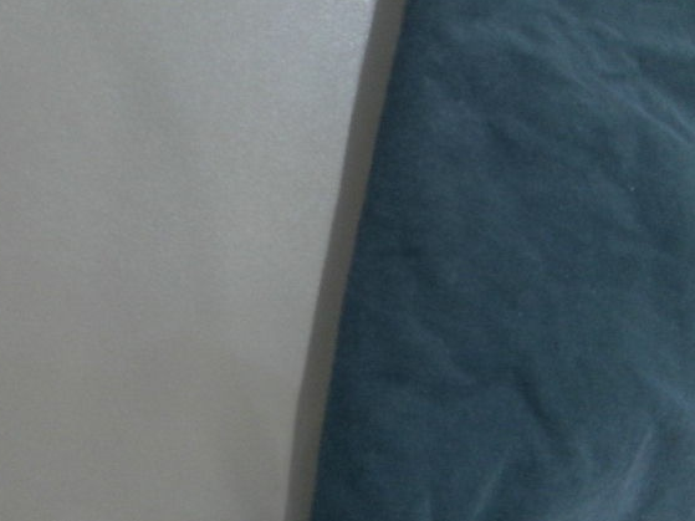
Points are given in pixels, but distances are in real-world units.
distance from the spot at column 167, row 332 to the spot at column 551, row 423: 11.2 centimetres
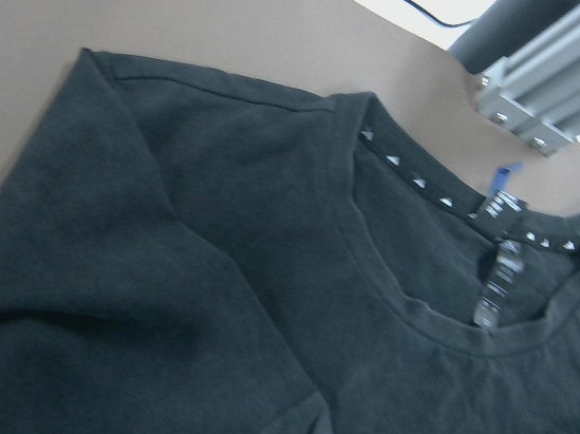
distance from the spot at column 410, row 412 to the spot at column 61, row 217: 18.6 centimetres
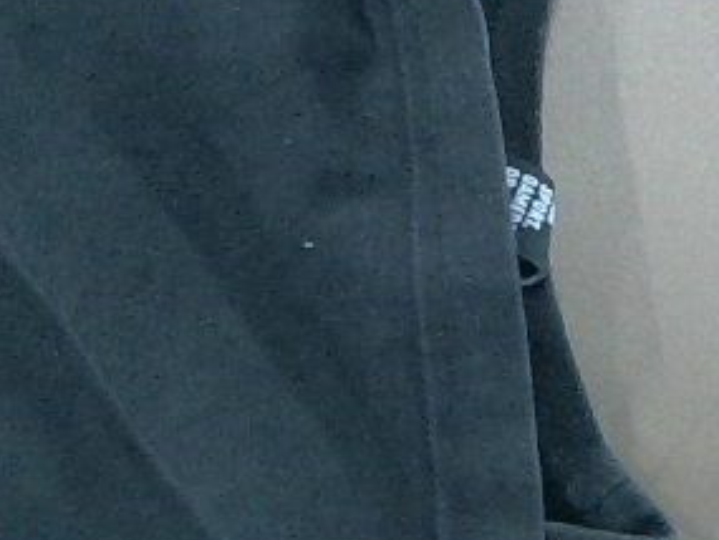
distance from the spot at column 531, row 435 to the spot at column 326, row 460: 4.3 centimetres
